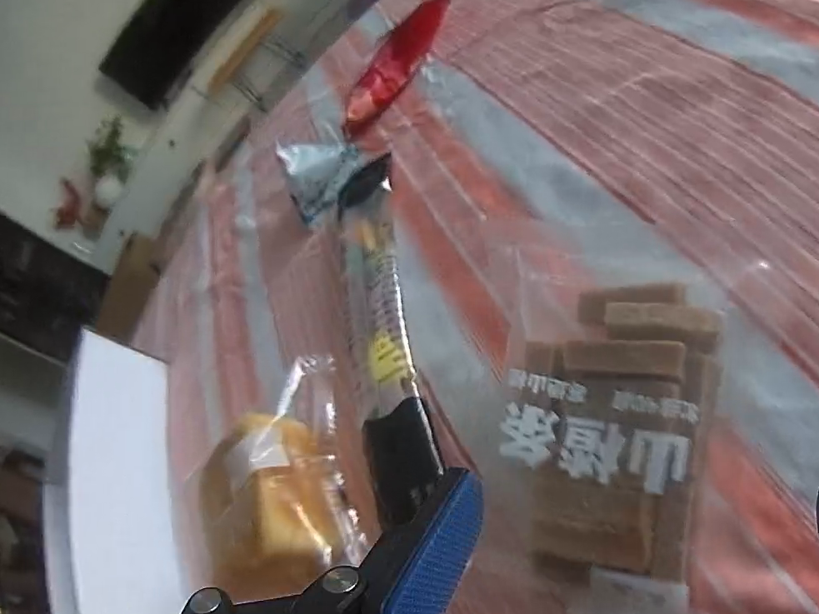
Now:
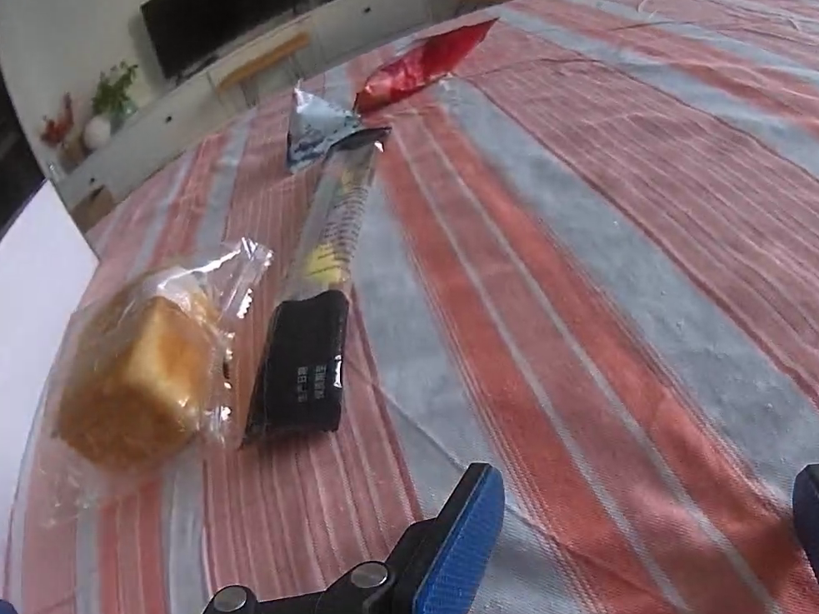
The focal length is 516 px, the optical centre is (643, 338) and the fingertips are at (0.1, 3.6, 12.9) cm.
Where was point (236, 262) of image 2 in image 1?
[305, 384]
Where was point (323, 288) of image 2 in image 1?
[398, 398]
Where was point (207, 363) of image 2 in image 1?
[325, 497]
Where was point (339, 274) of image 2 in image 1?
[406, 374]
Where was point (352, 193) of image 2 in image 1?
[381, 265]
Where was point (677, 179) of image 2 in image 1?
[710, 172]
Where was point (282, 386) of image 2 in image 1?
[403, 511]
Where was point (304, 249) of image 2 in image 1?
[361, 348]
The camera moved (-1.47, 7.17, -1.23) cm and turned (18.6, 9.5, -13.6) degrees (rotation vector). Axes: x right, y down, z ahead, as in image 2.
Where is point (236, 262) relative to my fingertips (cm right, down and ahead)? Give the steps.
Same point in image 1: (305, 384)
Lens distortion: too large to triangulate
Depth ≈ 17.3 cm
Right of the camera ≈ -18.0 cm
Down from the camera ≈ -3.3 cm
From the fingertips = (right, down, depth) − fingertips = (-18.0, -3.3, 17.3) − (0.1, 3.6, 12.9) = (-18.1, -6.9, 4.4) cm
Between the fingers? no
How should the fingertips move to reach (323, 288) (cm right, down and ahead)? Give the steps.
Same point in image 1: (398, 398)
Lens distortion: large, but it has little effect on this depth
Without the rotation = (398, 398) rotated by (-18.6, -9.5, 13.6) degrees = (226, 511)
Disparity in y = 511 − 288 = 223 px
Pixels from centre = 511 − 338 = 173 px
Depth = (focal length × move down − pixels from centre × move ahead) / disparity = (516 × 7.17 − 173 × (-1.23)) / 223 = (3699.72 − (-212.79)) / 223 = 3912.51 / 223 = 17.5 cm
Right of the camera ≈ -12.7 cm
Down from the camera ≈ -1.9 cm
From the fingertips = (right, down, depth) − fingertips = (-12.7, -1.9, 17.5) − (0.1, 3.6, 12.9) = (-12.8, -5.5, 4.6) cm
Between the fingers? no
